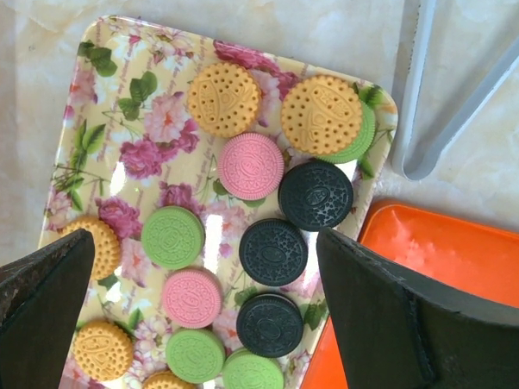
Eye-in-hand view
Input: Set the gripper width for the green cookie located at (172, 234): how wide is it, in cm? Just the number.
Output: 4.3
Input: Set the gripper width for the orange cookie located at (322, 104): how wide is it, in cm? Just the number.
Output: 4.7
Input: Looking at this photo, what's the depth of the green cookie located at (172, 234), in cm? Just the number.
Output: 26.2
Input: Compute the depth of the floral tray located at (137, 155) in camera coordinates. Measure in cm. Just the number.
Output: 27.0
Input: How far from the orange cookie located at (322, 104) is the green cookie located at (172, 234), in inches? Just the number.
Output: 5.2
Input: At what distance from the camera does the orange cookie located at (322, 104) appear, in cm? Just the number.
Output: 22.4
